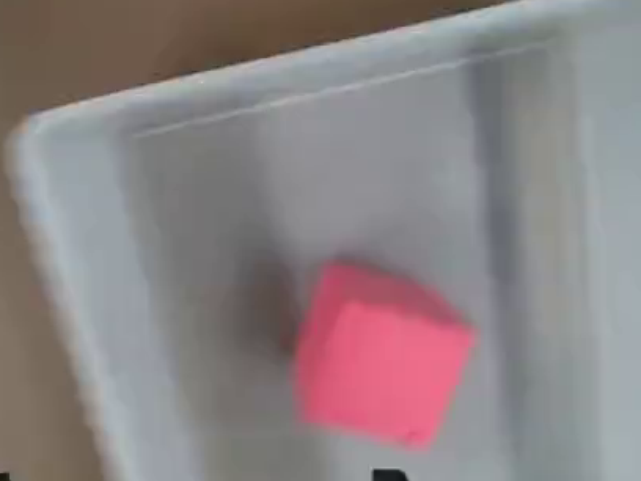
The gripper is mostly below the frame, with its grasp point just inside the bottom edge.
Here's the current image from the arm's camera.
sideways + vertical offset from gripper axis to the red bag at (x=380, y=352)
Use inches. Answer in a sentence.
For a straight-on approach to the red bag, shift the end effector 2.8 inches right and 0.2 inches up.

find the forward offset of the red bag from the fingertips along the gripper's pointing direction
Use inches. Answer in a sentence.
The forward offset of the red bag from the gripper's fingertips along the gripper's pointing direction is 4.1 inches.

